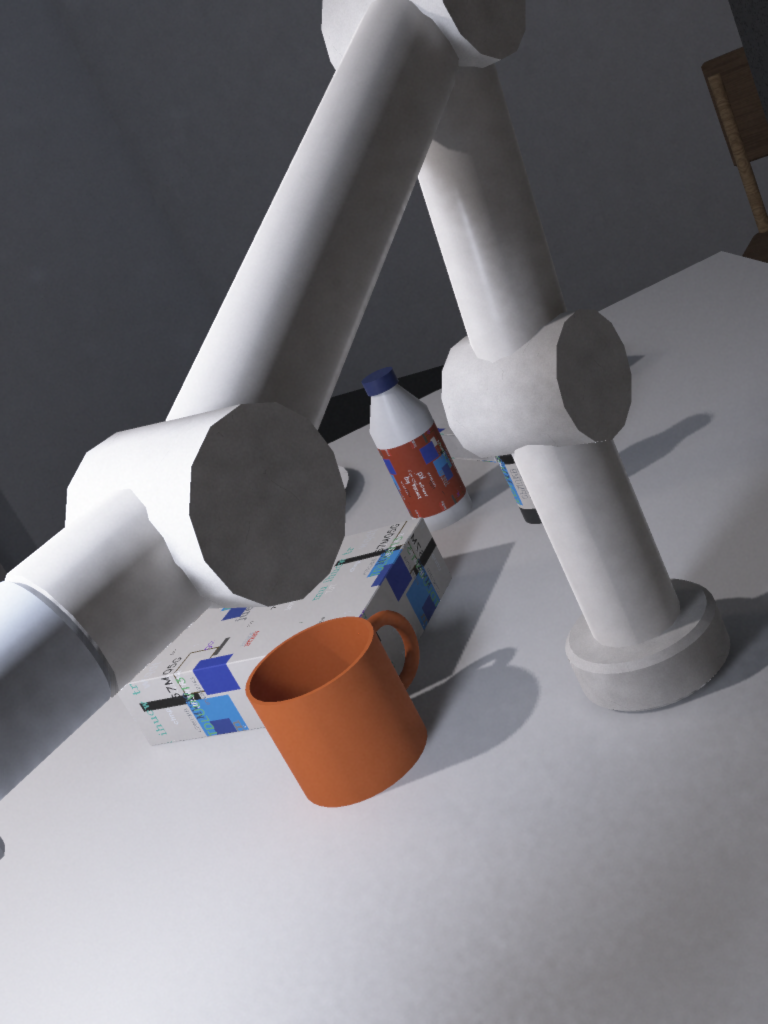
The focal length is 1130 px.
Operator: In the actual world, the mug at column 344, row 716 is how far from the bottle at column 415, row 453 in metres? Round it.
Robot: Somewhere around 0.4 m.
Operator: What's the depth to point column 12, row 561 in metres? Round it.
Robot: Around 3.9 m.
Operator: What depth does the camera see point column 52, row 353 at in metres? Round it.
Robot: I'd estimate 4.2 m.
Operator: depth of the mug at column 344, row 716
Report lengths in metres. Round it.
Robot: Depth: 0.7 m.
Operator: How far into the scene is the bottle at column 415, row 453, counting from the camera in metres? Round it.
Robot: About 1.0 m from the camera.
